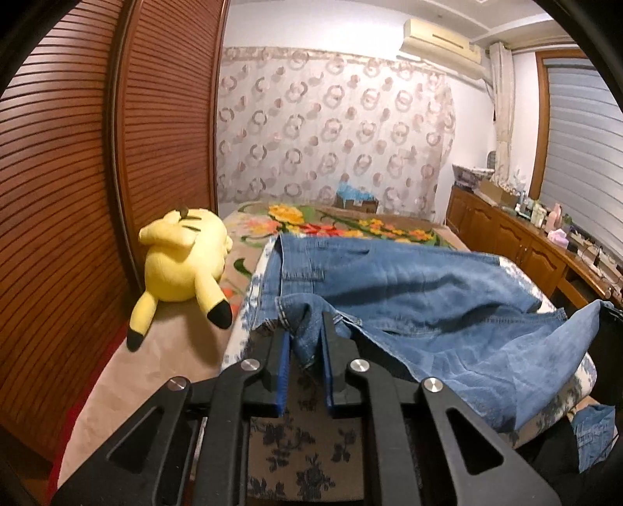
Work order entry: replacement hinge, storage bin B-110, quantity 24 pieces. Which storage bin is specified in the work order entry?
The specified storage bin is B-110.
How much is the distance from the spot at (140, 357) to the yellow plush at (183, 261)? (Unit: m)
0.258 meters.
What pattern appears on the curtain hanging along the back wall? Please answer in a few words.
Rings and small dots
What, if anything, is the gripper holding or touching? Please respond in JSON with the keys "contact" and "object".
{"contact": true, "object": "blue denim garment"}
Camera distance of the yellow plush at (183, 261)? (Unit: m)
0.524 meters.
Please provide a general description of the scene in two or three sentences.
The photo shows an indoor room in which blue denim clothing is spread over a surface covered with patterned fabric, with a black two-armed gripper in the foreground. A yellow plush toy lies to the left beside a slatted reddish-brown wooden panel. A patterned curtain and a wall-mounted air conditioner are in the background, and a wooden cabinet with various items on top stands to the right.
